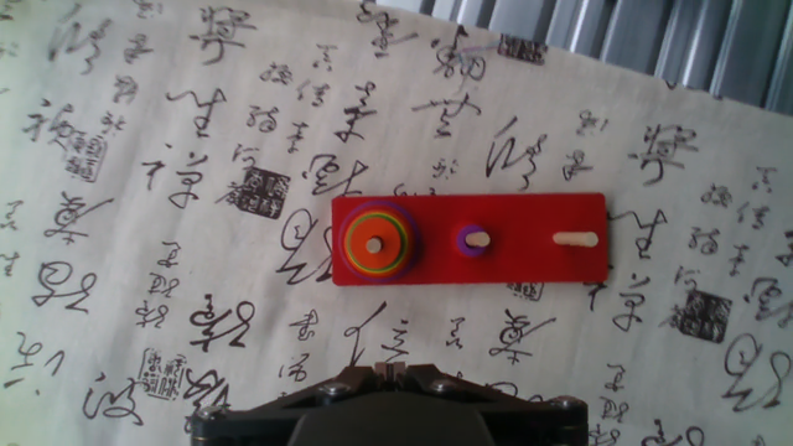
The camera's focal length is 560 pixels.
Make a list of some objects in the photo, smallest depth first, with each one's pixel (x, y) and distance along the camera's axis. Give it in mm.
1. orange ring: [372, 226], 322 mm
2. red wooden peg board: [521, 227], 363 mm
3. calligraphy print cloth: [170, 171], 375 mm

